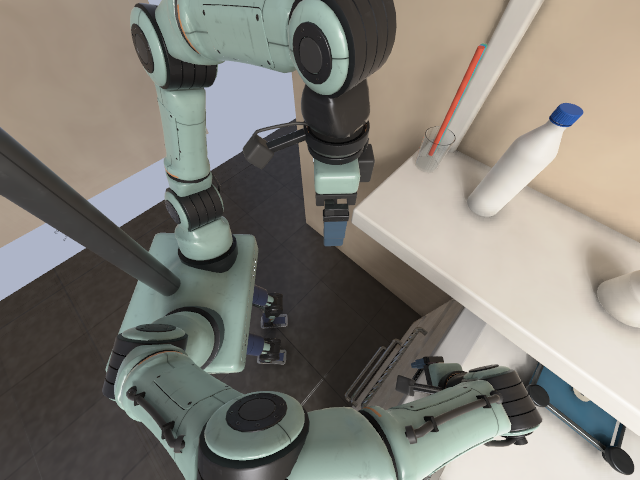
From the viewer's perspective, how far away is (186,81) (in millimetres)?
348

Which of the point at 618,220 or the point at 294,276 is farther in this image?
the point at 294,276

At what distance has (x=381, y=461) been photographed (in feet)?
0.615

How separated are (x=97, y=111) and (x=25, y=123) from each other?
372 mm

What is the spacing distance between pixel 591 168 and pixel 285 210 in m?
1.623

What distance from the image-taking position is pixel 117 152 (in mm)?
1906

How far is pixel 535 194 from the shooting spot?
594mm

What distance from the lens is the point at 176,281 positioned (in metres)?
0.578

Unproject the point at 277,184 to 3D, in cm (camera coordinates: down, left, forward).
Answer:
(-46.8, 35.8, 202.5)

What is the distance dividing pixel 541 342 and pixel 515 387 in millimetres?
216

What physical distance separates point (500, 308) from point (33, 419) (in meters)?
2.126

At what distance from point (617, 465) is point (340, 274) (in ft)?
4.151

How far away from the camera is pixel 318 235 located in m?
1.774

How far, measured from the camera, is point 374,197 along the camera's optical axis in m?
0.592

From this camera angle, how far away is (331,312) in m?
1.495

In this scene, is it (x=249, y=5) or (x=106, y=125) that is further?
(x=106, y=125)

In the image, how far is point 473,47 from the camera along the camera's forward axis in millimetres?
511

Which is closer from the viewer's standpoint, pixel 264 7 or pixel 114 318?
pixel 264 7

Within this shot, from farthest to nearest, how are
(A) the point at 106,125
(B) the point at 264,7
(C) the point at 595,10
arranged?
1. (A) the point at 106,125
2. (C) the point at 595,10
3. (B) the point at 264,7

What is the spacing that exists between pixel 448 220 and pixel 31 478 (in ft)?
6.861

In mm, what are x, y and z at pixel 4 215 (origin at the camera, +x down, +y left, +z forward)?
(-168, 2163, 1647)

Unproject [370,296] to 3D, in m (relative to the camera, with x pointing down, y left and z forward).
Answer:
(0.363, -0.325, 1.544)

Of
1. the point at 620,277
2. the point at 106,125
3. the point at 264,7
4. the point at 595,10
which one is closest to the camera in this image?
the point at 264,7
